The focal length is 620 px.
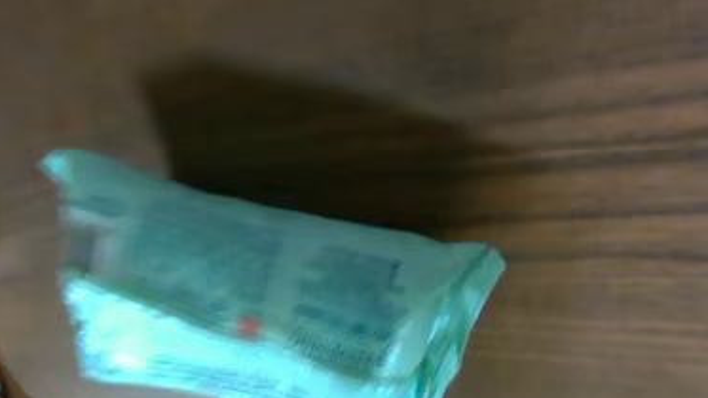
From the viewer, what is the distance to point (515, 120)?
0.13 metres

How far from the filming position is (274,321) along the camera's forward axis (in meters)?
0.13

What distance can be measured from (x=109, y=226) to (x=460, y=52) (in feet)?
0.30

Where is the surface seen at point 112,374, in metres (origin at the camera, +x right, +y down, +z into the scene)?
(-0.065, 0.047, 0.160)

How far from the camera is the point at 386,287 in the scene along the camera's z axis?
124 millimetres

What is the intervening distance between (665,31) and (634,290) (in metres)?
0.05

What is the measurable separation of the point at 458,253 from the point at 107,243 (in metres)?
0.09

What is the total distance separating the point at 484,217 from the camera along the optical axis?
0.14 m

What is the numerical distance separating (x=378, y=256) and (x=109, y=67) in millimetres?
109

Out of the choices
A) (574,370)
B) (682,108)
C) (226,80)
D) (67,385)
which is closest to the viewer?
(682,108)

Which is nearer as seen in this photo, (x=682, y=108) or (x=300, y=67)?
(x=682, y=108)

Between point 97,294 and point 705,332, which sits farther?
point 97,294

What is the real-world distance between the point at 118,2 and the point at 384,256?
0.11 meters

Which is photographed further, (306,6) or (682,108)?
(306,6)

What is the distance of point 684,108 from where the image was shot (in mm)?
110

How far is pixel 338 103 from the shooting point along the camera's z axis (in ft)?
0.48

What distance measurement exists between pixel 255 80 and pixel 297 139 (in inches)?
0.72

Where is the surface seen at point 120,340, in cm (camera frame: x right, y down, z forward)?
(-5.9, 3.6, 15.1)

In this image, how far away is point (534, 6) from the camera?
118 millimetres

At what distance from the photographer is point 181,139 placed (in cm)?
17.7

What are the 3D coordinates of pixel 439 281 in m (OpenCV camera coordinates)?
(0.017, 0.016, 0.122)

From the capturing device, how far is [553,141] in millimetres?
123

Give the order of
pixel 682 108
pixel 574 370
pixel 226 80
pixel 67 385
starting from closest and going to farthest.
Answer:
pixel 682 108, pixel 574 370, pixel 226 80, pixel 67 385
